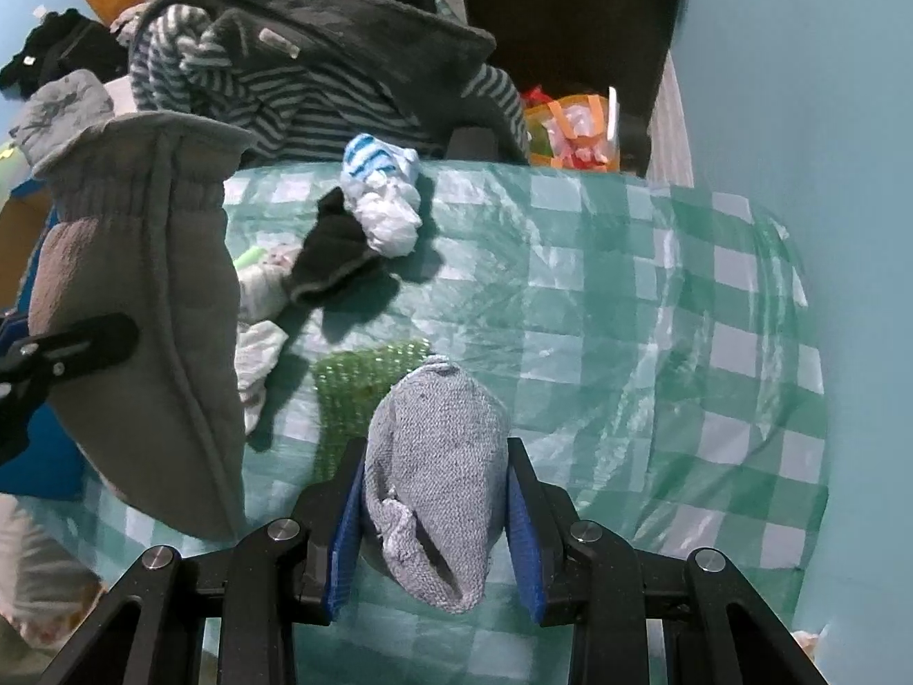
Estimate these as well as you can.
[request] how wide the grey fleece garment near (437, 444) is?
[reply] 3.4 cm
